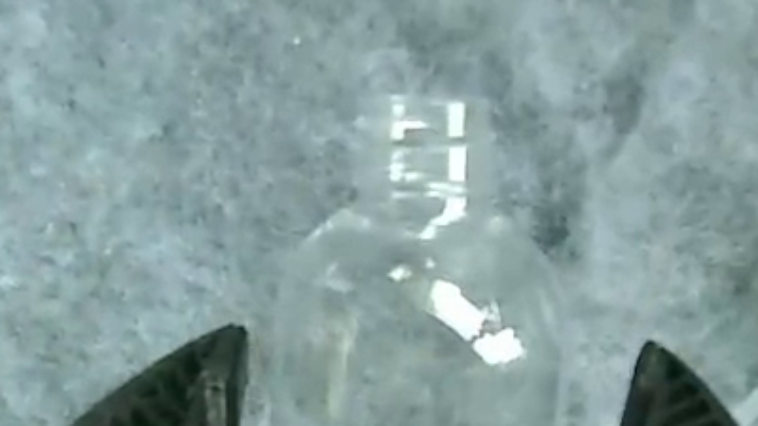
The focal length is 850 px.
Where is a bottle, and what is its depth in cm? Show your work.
Location: (412, 379)
Endpoints: (271, 372), (558, 372)
Apparent size = 558 - 271 = 287 px
Real size ≈ 4.9 cm
Depth = focal length × real size / apparent size = 850 × 4.9 / 287 = 14.5 cm
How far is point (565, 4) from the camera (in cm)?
13.5
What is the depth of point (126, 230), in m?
0.136
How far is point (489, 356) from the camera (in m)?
0.145
